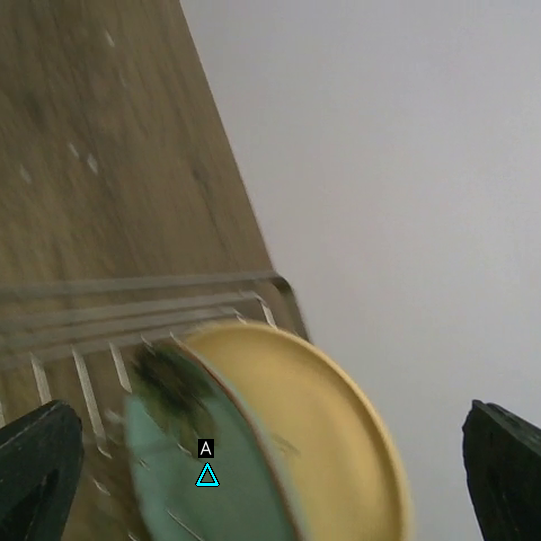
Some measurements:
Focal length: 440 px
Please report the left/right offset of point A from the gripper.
Left: 1.4 inches
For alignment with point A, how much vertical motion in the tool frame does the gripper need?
Down: 5.6 inches
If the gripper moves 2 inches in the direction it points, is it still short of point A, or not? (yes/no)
Yes
